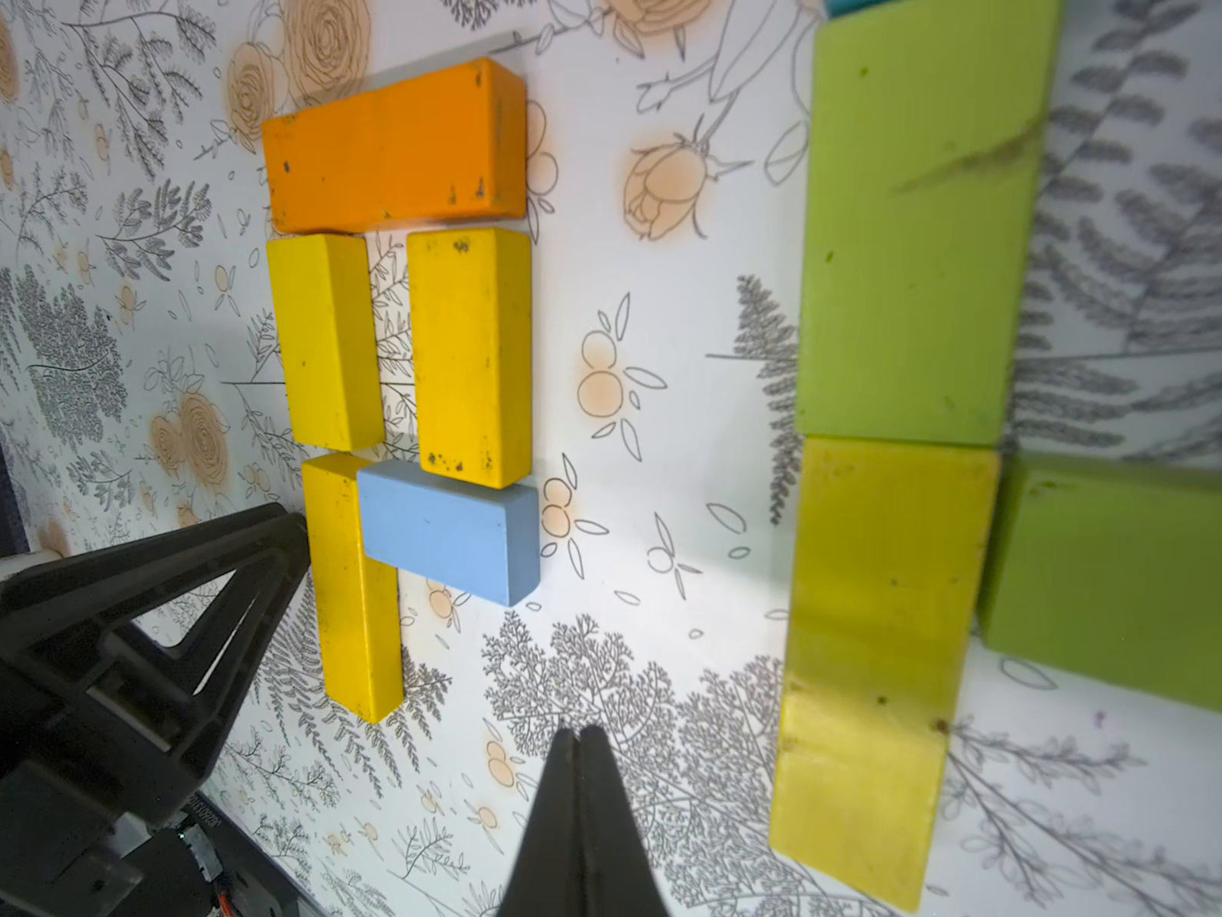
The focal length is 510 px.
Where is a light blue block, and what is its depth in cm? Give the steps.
Location: (450, 529)
Edge pixels: (437, 581), (457, 480)
Span in pixels = √((457 - 437)² + (581 - 480)²) = 103 px
True span ≈ 3.0 cm
Distance = focal length · true span / span in pixels = 510 · 3.0 / 103 = 14.9 cm
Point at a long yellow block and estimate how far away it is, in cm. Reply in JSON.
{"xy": [897, 504], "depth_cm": 8.8}
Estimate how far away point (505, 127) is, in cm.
11.6
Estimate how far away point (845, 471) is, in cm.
9.1
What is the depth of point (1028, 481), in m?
0.078
